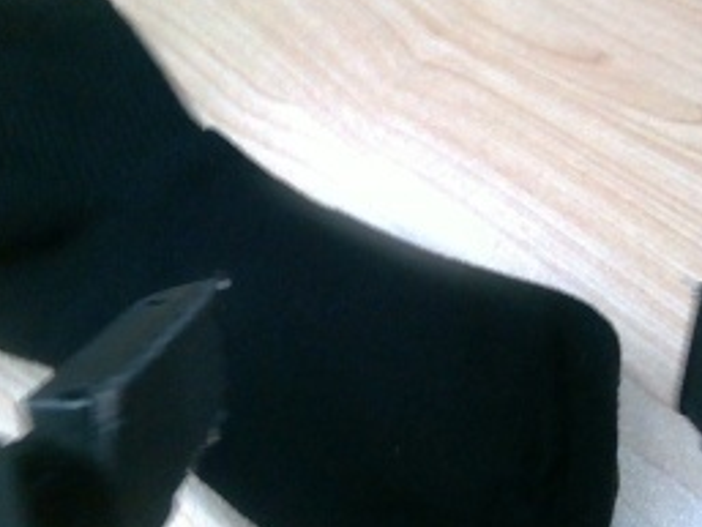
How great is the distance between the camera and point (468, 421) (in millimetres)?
129

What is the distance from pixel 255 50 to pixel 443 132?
8.2cm

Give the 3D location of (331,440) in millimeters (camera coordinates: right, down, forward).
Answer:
(-4, 39, 129)

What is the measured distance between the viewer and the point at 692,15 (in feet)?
0.723

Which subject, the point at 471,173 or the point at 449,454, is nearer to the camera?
the point at 449,454

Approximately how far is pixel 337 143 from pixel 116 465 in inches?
5.83

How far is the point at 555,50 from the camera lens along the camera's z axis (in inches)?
8.50

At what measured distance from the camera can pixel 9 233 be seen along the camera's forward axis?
17.9 cm

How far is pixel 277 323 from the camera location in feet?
0.511

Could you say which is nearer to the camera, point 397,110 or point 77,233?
point 77,233

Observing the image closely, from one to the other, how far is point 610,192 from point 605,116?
1.31 inches

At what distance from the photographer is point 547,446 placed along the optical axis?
12.8 centimetres

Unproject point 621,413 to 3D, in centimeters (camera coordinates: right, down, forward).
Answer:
(6.7, 3.7, 14.2)

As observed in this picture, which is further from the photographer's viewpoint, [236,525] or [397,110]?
[397,110]

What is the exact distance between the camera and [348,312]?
15.6 cm

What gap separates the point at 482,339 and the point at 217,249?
7.9 cm

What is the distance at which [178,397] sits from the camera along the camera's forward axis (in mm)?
83

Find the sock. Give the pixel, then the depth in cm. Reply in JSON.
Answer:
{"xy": [334, 342], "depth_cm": 14.9}
